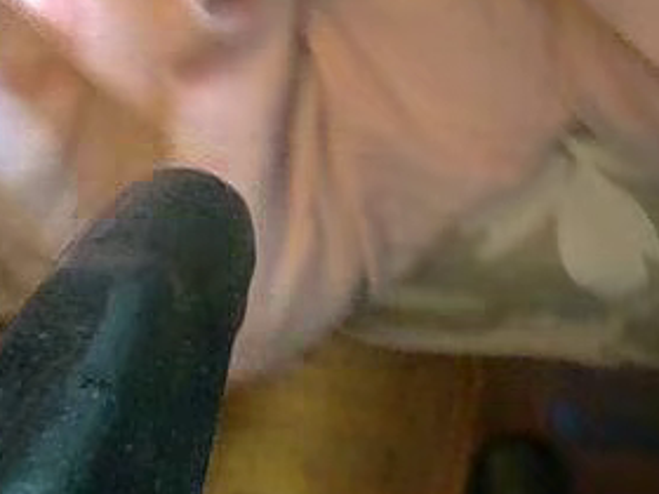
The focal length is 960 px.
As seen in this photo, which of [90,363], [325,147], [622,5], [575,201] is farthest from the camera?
[575,201]

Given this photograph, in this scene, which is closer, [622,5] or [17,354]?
[17,354]

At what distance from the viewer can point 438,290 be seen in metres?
0.28

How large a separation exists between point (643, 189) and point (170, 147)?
117 millimetres

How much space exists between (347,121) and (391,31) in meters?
0.02

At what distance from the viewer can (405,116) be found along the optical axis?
0.22 metres

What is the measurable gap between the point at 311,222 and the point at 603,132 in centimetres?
7.3

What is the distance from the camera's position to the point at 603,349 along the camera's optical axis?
30.5 centimetres

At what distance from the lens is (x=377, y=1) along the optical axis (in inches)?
8.19

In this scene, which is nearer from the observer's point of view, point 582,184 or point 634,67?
point 634,67

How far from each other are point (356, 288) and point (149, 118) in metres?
0.06

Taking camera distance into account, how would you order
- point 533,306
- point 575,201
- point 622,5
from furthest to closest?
point 533,306 > point 575,201 > point 622,5

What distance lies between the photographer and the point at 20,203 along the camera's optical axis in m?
0.24

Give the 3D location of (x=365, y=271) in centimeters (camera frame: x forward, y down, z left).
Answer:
(23.9, 0.6, -0.9)

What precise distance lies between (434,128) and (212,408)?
0.14 meters

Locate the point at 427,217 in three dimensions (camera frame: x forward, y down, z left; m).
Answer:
(0.238, -0.007, -0.024)

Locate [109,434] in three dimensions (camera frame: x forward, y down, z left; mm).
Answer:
(66, 12, 14)

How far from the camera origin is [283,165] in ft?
0.70

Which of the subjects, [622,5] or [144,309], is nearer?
[144,309]

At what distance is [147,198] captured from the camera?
0.10 metres

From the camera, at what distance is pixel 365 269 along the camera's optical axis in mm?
239

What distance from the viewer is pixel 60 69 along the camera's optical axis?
0.23 m

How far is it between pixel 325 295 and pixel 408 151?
40mm
